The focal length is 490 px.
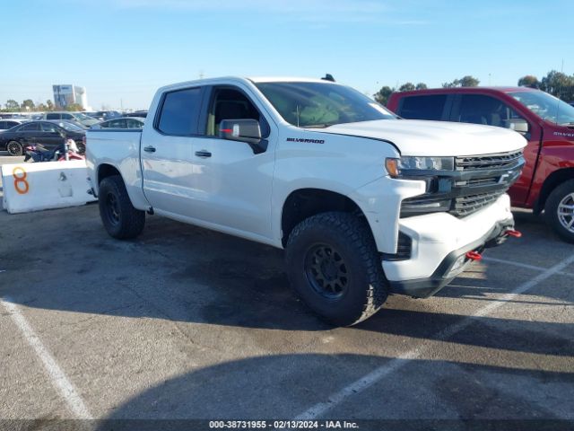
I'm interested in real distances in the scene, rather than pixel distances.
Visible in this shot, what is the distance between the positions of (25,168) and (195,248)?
4.69 meters

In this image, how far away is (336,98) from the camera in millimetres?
4961

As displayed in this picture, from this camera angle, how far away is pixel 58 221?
8.24 m

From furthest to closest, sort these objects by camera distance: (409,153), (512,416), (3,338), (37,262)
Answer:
(37,262) > (3,338) > (409,153) > (512,416)

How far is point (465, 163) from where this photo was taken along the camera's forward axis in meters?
3.53

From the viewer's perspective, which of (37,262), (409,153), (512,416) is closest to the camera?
(512,416)

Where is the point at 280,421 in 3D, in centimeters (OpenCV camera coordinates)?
(-4, 118, 282)

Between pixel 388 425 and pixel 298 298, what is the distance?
160 cm

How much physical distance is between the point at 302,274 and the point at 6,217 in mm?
6838

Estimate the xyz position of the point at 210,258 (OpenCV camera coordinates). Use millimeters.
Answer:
(-928, 515, 5930)

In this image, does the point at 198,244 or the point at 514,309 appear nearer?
the point at 514,309

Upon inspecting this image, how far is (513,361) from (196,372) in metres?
2.19

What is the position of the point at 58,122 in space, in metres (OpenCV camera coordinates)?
(-9.33, -3.79, 20.03)

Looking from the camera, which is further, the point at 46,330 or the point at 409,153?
the point at 46,330

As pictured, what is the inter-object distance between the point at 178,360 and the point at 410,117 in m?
5.54

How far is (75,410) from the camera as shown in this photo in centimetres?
300

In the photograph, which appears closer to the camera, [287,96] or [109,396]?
[109,396]

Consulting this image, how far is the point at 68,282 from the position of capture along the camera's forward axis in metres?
5.18

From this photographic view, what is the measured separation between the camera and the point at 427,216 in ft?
11.3

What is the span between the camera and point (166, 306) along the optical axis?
4504 millimetres

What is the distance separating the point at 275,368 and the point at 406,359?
929 millimetres

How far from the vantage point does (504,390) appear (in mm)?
3055

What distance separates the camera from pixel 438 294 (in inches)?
182
